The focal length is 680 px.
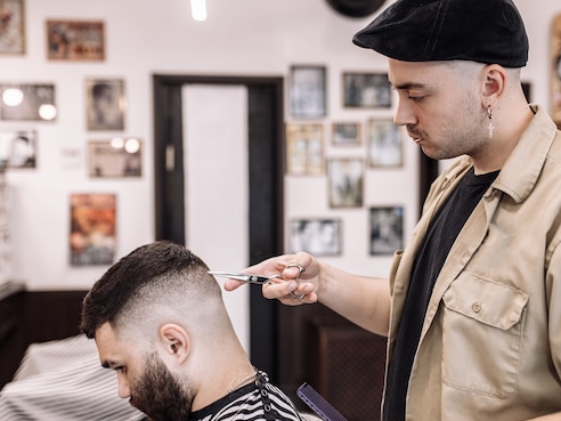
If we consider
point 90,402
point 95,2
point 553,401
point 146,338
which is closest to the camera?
point 553,401

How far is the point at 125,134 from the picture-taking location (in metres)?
4.18

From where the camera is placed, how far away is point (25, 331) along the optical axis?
415cm

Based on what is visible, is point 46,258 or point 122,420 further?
point 46,258

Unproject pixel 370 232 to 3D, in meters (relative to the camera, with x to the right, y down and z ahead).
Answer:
(0.57, 0.14, 4.30)

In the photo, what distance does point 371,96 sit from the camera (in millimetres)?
4250

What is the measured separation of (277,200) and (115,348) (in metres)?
2.95

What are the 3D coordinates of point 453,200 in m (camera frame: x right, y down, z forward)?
(0.37, -0.02, 1.44)

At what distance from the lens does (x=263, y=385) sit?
4.62 ft

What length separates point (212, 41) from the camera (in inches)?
165

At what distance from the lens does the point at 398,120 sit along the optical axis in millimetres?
1260

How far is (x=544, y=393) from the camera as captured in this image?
110 centimetres

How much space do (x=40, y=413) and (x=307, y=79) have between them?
2636mm

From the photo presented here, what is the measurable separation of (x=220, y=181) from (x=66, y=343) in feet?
5.15

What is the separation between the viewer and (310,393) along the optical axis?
1.21m

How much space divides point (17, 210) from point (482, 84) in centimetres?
356

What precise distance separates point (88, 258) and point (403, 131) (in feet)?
6.93

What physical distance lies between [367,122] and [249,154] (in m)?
0.78

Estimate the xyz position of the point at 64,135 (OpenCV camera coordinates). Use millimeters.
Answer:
(-1299, -453, 4145)

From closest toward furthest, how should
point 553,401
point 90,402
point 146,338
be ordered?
point 553,401, point 146,338, point 90,402

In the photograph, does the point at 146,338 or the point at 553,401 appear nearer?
the point at 553,401

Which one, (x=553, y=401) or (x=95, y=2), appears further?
(x=95, y=2)

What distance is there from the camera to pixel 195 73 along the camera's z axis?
4181 millimetres
